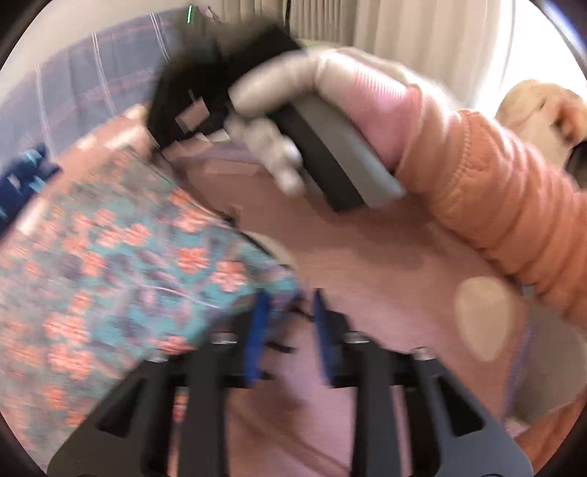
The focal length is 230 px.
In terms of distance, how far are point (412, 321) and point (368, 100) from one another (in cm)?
11.8

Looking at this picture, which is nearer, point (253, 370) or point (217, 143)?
point (253, 370)

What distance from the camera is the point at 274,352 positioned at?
10.0 cm

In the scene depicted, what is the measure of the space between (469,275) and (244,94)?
186mm

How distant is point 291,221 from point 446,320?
0.121 m

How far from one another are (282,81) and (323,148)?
4.0 cm

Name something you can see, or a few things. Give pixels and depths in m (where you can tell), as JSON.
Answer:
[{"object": "orange sleeve", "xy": [506, 205]}, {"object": "pink spotted bedspread", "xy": [385, 257], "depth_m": 0.135}]

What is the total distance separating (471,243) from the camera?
5.37 inches

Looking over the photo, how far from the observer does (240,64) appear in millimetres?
97

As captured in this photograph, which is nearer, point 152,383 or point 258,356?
point 152,383

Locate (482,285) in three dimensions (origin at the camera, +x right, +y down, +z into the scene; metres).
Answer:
(0.144, 0.035, 0.121)

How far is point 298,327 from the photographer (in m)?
0.109

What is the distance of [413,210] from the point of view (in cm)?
15.9

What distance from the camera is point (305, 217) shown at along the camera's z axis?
151mm

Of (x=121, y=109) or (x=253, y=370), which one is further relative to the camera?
(x=121, y=109)

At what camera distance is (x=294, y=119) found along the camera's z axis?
0.098 m

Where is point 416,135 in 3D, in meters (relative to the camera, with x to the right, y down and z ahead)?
(0.059, -0.049, 0.087)

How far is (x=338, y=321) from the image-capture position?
0.086 metres
